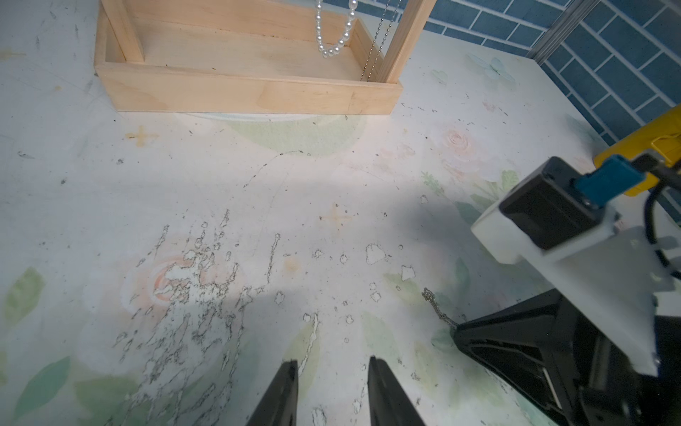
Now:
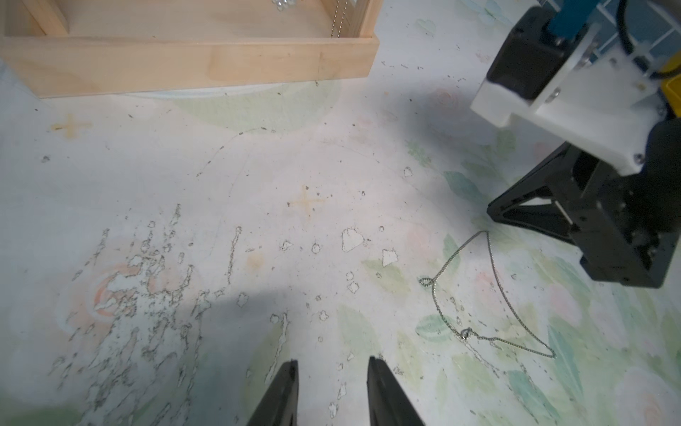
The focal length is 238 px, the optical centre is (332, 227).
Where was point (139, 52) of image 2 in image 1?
[208, 81]
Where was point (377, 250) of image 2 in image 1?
[397, 266]
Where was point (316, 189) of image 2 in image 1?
[344, 206]
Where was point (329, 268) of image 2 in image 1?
[354, 278]
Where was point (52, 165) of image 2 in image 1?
[125, 167]
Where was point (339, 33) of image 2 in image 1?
[369, 78]
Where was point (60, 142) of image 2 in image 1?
[133, 148]
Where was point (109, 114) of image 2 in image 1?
[173, 129]
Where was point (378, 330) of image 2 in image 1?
[398, 337]
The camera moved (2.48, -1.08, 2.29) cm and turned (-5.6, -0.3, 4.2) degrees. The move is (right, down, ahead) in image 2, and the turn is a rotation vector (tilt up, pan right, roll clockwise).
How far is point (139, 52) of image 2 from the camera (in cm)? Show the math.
Same point in image 1: (208, 81)
Lens distortion: small, but non-square pixels can throw off triangulation
Depth by eye ≈ 18.0 cm
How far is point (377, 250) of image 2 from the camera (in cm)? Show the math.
Same point in image 1: (397, 266)
Lens distortion: small
With the camera's turn undone = (397, 266) rotated by (5.6, 0.3, -4.2) degrees = (399, 238)
Parallax in x = 399 - 377 = 22 px
Pixels from centre = 399 - 332 = 67 px
Depth = (focal length · move right - pixels from centre · move ahead) / parallax = (238 · 2.48 - 67 · 2.29) / 22 = (590.24 - 153.43) / 22 = 436.81 / 22 = 19.9 cm
